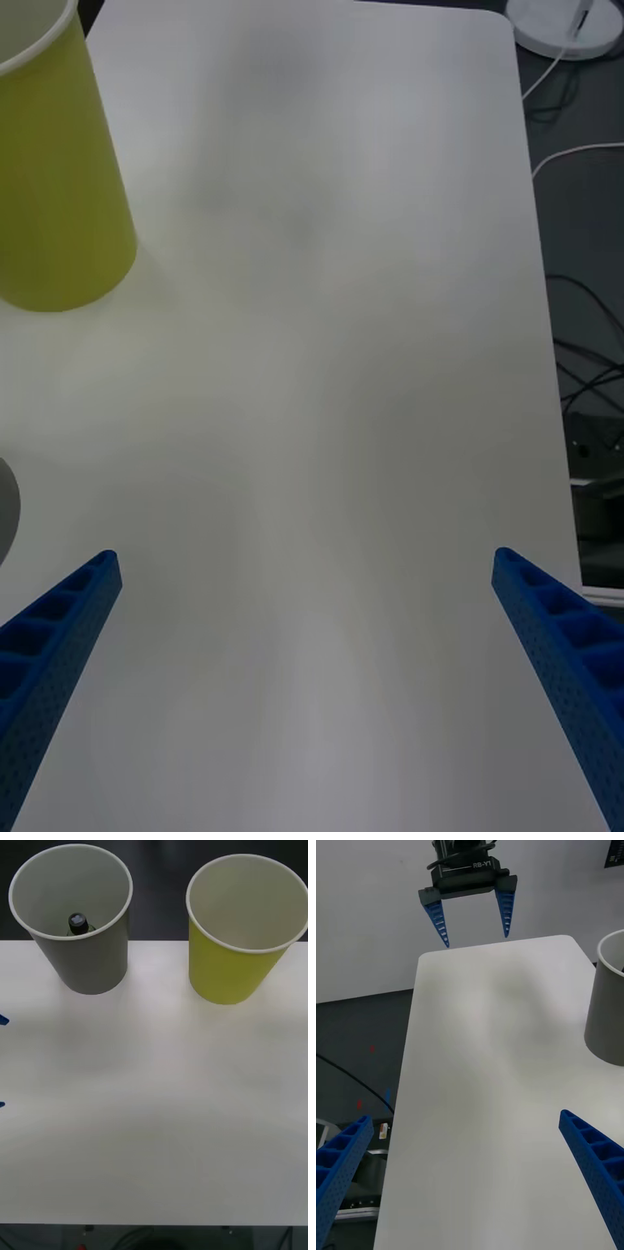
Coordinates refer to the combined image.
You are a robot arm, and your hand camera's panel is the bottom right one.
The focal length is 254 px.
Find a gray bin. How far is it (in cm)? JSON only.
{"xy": [608, 999], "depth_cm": 46.8}
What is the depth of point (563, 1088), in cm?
54.0
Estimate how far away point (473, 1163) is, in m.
0.452
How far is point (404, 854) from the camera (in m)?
1.427
